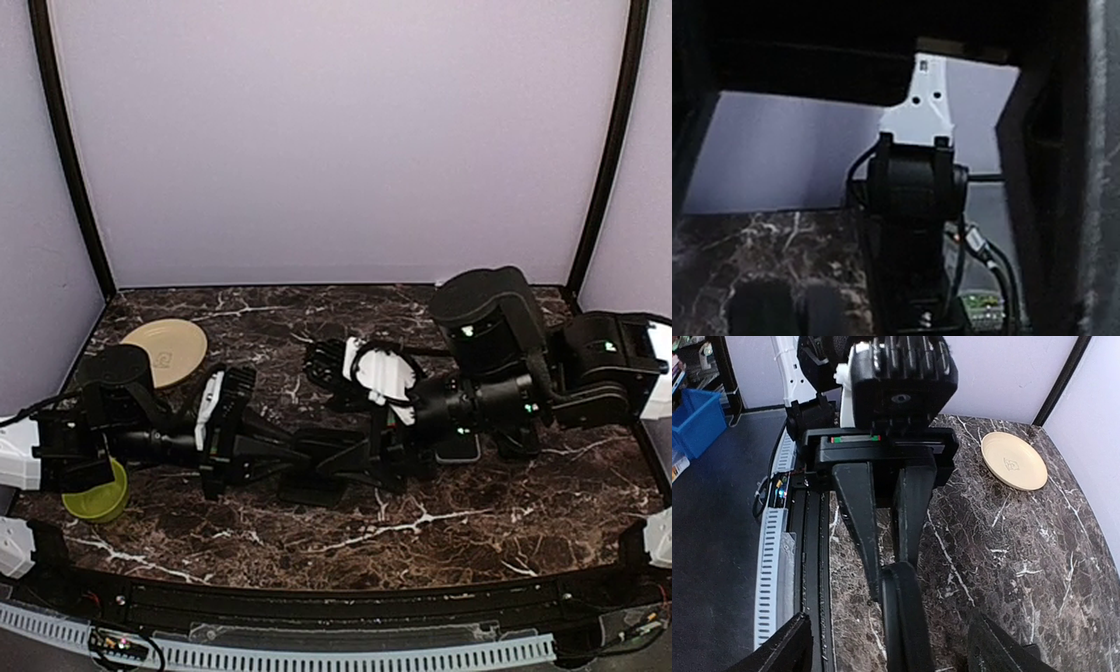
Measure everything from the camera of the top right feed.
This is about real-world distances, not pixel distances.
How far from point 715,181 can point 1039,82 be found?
683 mm

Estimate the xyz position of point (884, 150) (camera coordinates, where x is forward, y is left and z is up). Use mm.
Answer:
(498, 9, 14)

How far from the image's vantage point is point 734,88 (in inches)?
5.73

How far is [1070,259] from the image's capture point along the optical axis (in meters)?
0.089

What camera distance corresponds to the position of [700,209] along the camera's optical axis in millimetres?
756

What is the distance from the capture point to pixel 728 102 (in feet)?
2.315

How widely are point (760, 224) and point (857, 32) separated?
55.6 cm

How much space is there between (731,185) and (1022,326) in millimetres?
421

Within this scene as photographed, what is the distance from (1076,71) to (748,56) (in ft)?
0.257

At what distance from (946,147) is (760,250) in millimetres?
244

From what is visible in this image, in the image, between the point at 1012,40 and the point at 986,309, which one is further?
the point at 986,309

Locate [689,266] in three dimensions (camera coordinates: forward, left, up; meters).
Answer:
(0.581, 0.213, -0.101)

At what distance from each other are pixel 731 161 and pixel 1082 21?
0.682 metres

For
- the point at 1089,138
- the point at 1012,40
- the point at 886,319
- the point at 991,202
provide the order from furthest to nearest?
the point at 991,202
the point at 886,319
the point at 1012,40
the point at 1089,138

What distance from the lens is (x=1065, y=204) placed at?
93 mm

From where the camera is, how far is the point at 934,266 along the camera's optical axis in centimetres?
55.5

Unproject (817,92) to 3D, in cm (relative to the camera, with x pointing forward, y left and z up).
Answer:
(14.6, 1.9, 1.9)

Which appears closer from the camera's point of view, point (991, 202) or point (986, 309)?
point (986, 309)

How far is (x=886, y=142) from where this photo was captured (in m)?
0.497

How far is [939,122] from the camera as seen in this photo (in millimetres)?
496

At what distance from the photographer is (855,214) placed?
69.4cm

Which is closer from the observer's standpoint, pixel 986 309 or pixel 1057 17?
pixel 1057 17

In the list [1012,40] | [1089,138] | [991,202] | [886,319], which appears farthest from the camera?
[991,202]
